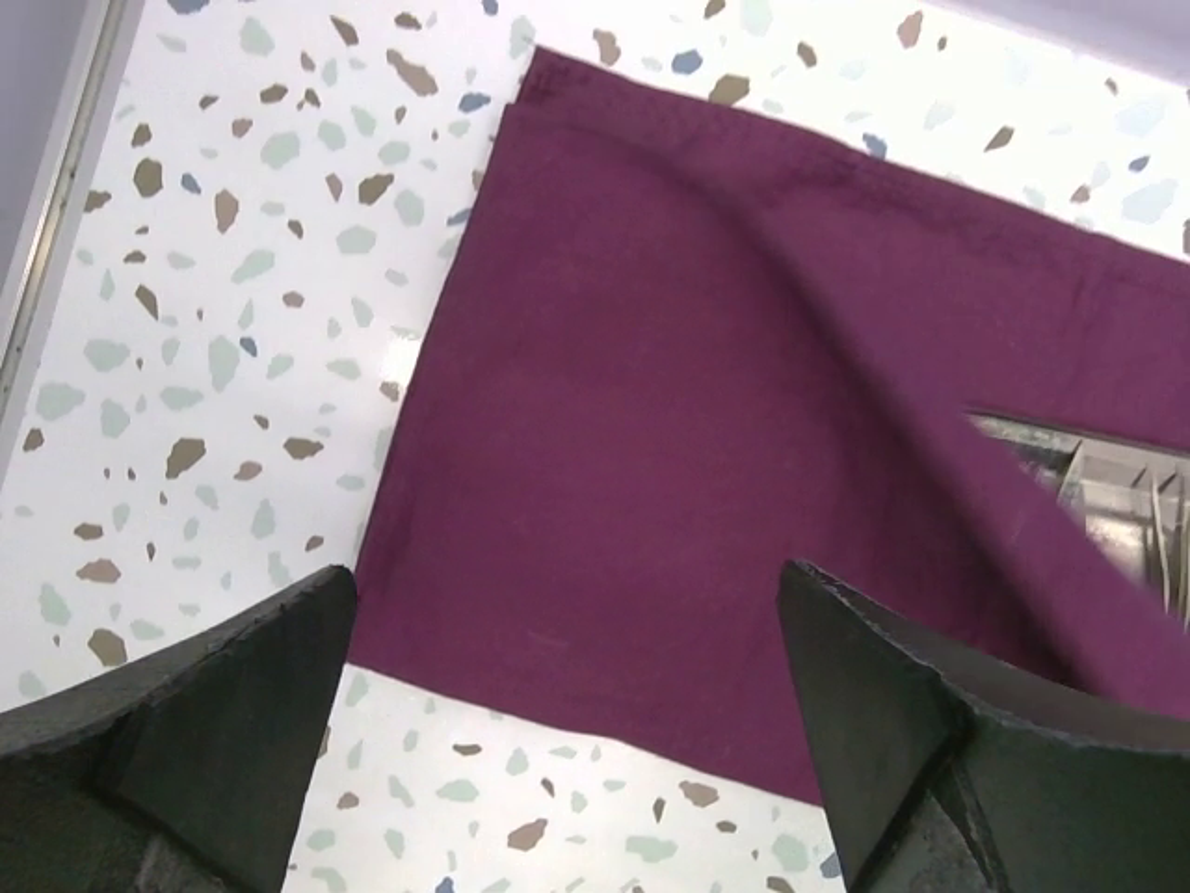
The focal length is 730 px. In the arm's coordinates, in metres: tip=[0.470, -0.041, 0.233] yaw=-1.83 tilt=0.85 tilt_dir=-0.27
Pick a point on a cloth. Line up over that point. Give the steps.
Cloth: at (716, 335)
Spot straight below the gripper: (575, 506)
Offset right in the picture ~ 0.070 m
Offset up in the picture ~ 0.085 m
Picture right, in the arm's axes = (cos(yaw), sin(yaw)) = (cos(-1.83), sin(-1.83)) = (-0.256, -0.967)
Picture up, in the arm's axes = (-sin(yaw), cos(yaw)) = (0.967, -0.256)
Move = offset right * picture right + offset up * picture up = 0.070 * (-0.256, -0.967) + 0.085 * (0.967, -0.256) = (0.064, -0.089) m
Target = tip + move = (0.470, -0.041) + (0.064, -0.089) = (0.534, -0.130) m
Distance to move = sqrt(0.064**2 + (-0.089)**2) = 0.110 m
Already lined up (within 0.02 m)? 0.110 >= 0.02, so no
